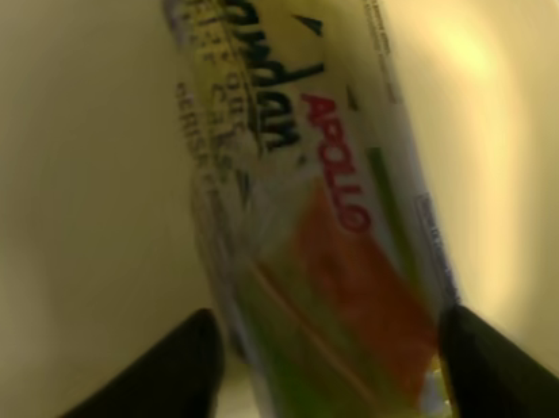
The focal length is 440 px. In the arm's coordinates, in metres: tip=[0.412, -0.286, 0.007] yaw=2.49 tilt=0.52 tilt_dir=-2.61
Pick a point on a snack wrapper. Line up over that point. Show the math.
Snack wrapper: at (321, 248)
Spot straight below the gripper: (322, 330)
Error right in the picture ~ -0.001 m
Error up in the picture ~ 0.018 m
Picture right, in the arm's axes = (cos(yaw), sin(yaw)) = (cos(2.49), sin(2.49)) = (-0.795, 0.606)
Picture up, in the arm's axes = (-sin(yaw), cos(yaw)) = (-0.606, -0.795)
Move = error right * picture right + error up * picture up = -0.001 * (-0.795, 0.606) + 0.018 * (-0.606, -0.795) = (-0.010, -0.015) m
Target = tip + move = (0.412, -0.286) + (-0.010, -0.015) = (0.402, -0.301) m
Length of the move = sqrt((-0.010)**2 + (-0.015)**2) = 0.018 m
Lined up before the move (within 0.02 m)? 0.018 < 0.02, so yes
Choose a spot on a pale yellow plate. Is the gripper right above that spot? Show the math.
Pale yellow plate: at (48, 275)
Spot straight below the gripper: (322, 330)
Error right in the picture ~ -0.058 m
Error up in the picture ~ 0.011 m
Picture right, in the arm's axes = (cos(yaw), sin(yaw)) = (cos(2.49), sin(2.49)) = (-0.795, 0.606)
Picture up, in the arm's axes = (-sin(yaw), cos(yaw)) = (-0.606, -0.795)
Move = error right * picture right + error up * picture up = -0.058 * (-0.795, 0.606) + 0.011 * (-0.606, -0.795) = (0.039, -0.044) m
Target = tip + move = (0.412, -0.286) + (0.039, -0.044) = (0.451, -0.330) m
Length of the move = sqrt(0.039**2 + (-0.044)**2) = 0.059 m
Lined up (within 0.02 m)? 0.059 >= 0.02, so no
